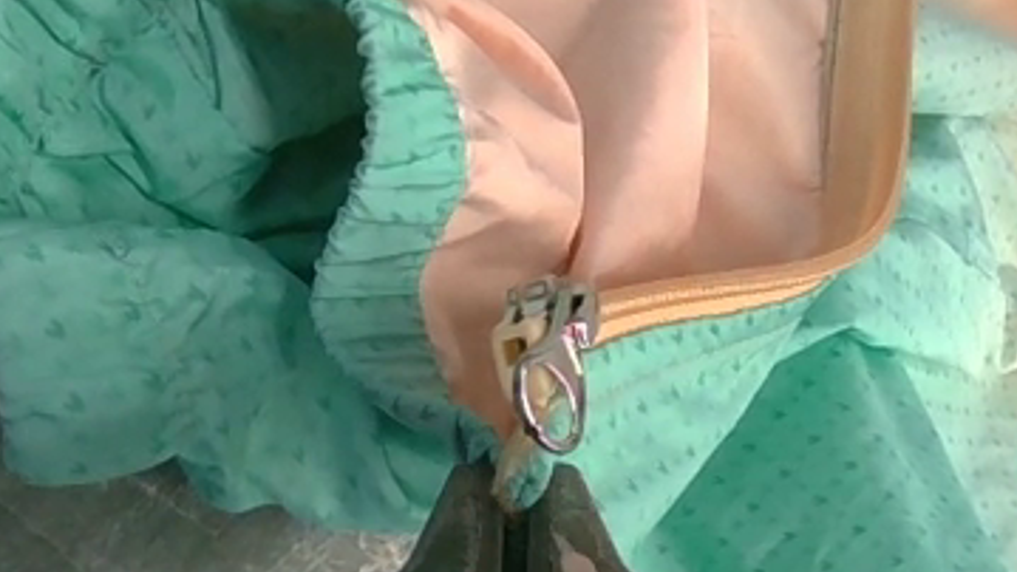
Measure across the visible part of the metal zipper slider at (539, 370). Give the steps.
Real size ≈ 1.7 cm
Endpoints: (530, 439), (553, 279)
Apparent size = sqrt((553 - 530)^2 + (439 - 279)^2) = 162 px
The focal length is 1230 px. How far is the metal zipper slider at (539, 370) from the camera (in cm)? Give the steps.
Depth = focal length * real size / apparent size = 1230 * 1.7 / 162 = 12.9 cm
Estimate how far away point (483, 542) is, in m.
0.116
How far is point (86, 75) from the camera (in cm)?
16.1
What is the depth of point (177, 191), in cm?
17.1
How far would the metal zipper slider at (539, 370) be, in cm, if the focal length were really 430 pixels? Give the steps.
Depth = focal length * real size / apparent size = 430 * 1.7 / 162 = 4.5 cm
